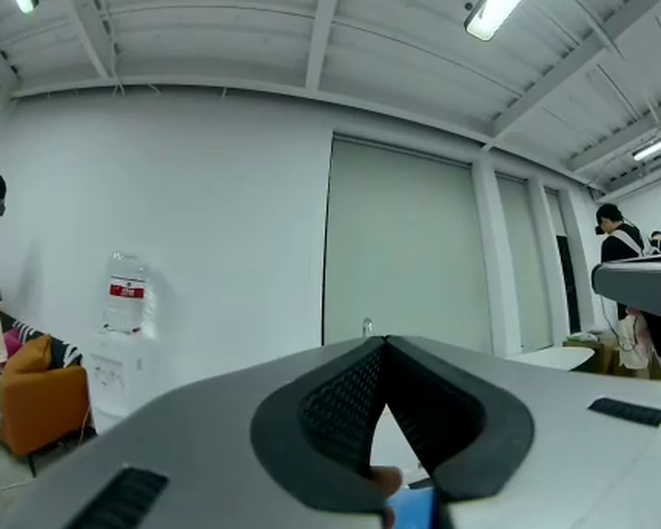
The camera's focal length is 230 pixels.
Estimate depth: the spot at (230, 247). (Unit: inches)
56.6in
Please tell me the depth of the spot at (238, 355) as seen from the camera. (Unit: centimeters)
137.1cm
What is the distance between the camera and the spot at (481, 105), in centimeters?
149.4cm
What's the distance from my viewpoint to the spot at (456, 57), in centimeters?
109.6cm
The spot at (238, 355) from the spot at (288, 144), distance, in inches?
56.1in
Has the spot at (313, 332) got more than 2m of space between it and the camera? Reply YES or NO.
NO
